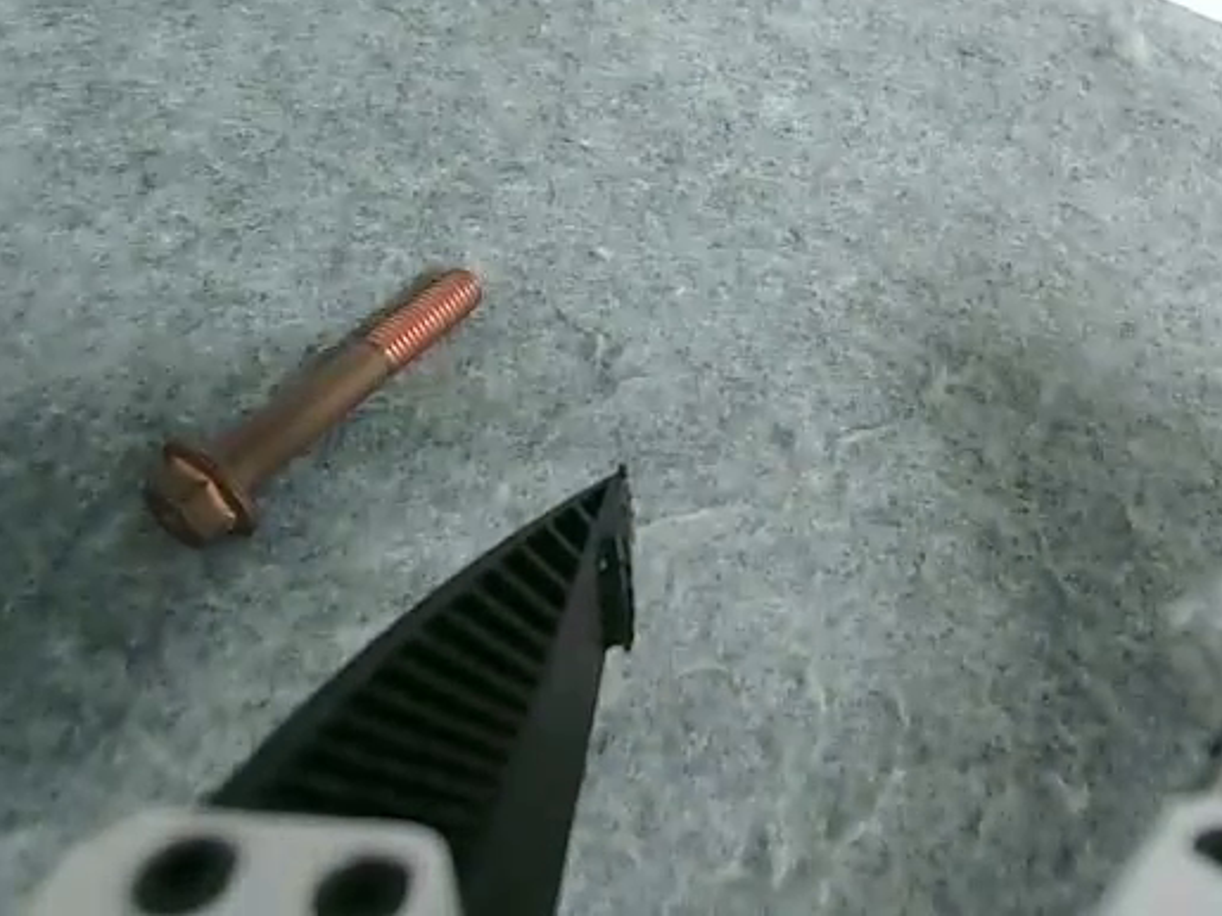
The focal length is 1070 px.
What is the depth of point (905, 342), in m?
0.264
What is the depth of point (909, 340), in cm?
26.5
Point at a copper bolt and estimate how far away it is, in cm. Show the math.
Pixel: (304, 404)
Edges: (159, 518), (468, 314)
Size in pixels = √((468 − 159)² + (518 − 314)²) = 370 px
Actual size ≈ 6.9 cm
Distance from the camera = focal length × actual size / size in pixels = 1070 × 6.9 / 370 = 20.0 cm
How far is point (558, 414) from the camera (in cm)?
22.2
